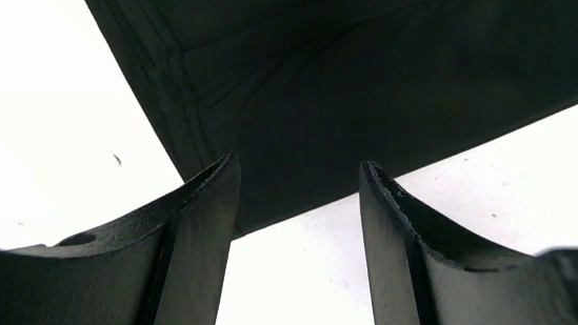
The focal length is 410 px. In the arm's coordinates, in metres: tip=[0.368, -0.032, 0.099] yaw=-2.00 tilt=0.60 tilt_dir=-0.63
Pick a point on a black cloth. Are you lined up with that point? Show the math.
Black cloth: at (315, 19)
Spot straight below the gripper: (286, 105)
Gap right in the image ≈ 0.016 m
Gap up in the image ≈ 0.047 m
Image right, in the arm's axes = (cos(yaw), sin(yaw)) = (cos(-2.00), sin(-2.00)) = (-0.416, -0.909)
Image up, in the arm's axes = (-sin(yaw), cos(yaw)) = (0.909, -0.416)
Move = gap right × image right + gap up × image up = 0.016 × (-0.416, -0.909) + 0.047 × (0.909, -0.416) = (0.036, -0.034) m
Target = tip + move = (0.368, -0.032) + (0.036, -0.034) = (0.404, -0.066) m
Distance to move = √(0.036² + (-0.034)²) = 0.050 m
Lined up (within 0.02 m)? 0.050 ≥ 0.02, so no
